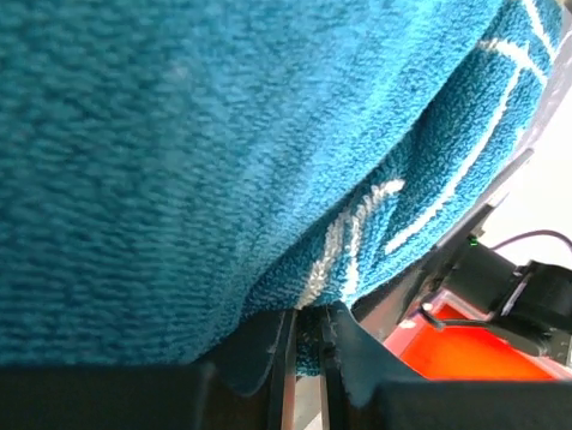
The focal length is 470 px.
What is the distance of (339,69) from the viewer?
93 millimetres

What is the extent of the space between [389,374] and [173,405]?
0.157ft

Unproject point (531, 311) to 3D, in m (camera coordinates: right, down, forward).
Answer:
(0.233, 0.091, 0.424)

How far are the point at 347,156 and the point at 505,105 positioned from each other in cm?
5.8

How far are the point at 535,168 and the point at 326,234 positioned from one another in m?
0.710

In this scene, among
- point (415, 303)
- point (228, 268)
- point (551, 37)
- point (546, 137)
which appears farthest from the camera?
point (546, 137)

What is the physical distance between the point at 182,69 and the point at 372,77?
0.153 feet

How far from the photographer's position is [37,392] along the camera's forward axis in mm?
34

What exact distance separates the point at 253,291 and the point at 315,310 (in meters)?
0.019

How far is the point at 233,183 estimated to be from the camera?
87 mm

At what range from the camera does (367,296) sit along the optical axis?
344mm

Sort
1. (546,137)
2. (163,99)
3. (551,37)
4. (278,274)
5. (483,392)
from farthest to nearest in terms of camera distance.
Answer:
(546,137) > (551,37) > (278,274) > (163,99) > (483,392)

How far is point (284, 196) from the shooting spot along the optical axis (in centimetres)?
10.2

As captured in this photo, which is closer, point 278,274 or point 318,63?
point 318,63

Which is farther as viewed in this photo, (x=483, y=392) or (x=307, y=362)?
(x=307, y=362)

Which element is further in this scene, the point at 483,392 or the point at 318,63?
the point at 318,63

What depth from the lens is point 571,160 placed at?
2.217ft

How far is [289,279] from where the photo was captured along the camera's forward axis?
0.117 meters

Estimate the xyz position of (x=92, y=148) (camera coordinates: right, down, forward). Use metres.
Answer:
(-0.025, -0.009, 0.064)

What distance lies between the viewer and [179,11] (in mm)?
65

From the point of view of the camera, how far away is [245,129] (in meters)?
0.084

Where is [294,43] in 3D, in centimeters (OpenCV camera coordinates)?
(0.2, -3.0, 8.2)

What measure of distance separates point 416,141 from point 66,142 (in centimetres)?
9.6
